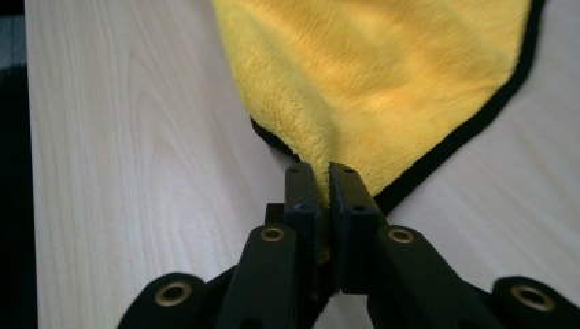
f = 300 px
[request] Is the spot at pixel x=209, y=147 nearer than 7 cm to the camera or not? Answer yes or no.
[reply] No.
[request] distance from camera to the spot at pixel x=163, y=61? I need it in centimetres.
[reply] Looks like 20 cm.
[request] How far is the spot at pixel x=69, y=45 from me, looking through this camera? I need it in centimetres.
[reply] The depth is 21 cm.
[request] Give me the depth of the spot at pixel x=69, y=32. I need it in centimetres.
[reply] It's about 22 cm away.
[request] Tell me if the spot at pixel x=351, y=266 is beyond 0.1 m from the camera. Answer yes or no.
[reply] No.
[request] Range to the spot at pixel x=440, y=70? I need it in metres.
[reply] About 0.18 m from the camera.
